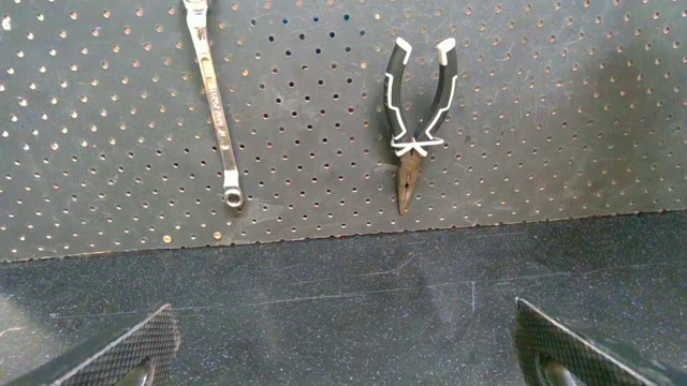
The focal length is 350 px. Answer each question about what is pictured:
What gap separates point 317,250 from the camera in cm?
35.5

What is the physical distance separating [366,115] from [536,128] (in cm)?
16.6

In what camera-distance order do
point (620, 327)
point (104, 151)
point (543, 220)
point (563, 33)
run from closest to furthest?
point (620, 327) → point (563, 33) → point (104, 151) → point (543, 220)

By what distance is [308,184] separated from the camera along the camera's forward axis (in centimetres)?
34.7

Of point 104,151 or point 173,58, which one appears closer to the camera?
point 173,58

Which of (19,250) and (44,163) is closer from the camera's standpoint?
(44,163)

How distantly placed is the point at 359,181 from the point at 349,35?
0.440 ft

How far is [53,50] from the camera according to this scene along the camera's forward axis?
292mm

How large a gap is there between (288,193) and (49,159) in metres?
0.226

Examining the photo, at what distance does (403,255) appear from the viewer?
13.43 inches

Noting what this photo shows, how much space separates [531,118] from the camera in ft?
1.087

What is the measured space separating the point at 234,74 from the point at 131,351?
26.7 centimetres

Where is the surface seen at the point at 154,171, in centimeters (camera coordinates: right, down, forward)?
(-17.6, -2.2, 33.4)

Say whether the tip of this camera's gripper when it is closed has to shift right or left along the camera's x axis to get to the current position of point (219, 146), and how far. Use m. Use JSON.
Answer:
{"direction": "left", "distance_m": 0.108}

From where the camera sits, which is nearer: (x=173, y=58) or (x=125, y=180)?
(x=173, y=58)

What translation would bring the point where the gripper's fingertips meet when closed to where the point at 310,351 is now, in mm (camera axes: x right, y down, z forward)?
(-19, 81, 160)

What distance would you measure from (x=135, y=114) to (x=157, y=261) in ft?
0.479

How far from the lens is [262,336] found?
10.64 inches

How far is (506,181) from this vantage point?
1.168 ft

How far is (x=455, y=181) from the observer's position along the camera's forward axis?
1.160 ft

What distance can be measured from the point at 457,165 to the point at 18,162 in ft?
1.382

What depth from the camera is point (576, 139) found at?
0.341 metres

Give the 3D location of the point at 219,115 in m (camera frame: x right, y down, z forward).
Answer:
(-0.102, -0.069, 0.303)

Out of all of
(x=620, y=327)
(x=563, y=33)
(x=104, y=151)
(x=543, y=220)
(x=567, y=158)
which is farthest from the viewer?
(x=543, y=220)

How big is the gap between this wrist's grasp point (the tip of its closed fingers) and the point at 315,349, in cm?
18.1

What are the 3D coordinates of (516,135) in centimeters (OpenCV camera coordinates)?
(17.6, -5.7, 33.7)

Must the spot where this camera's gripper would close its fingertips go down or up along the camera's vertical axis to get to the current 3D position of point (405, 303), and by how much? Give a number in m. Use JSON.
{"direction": "down", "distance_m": 0.056}
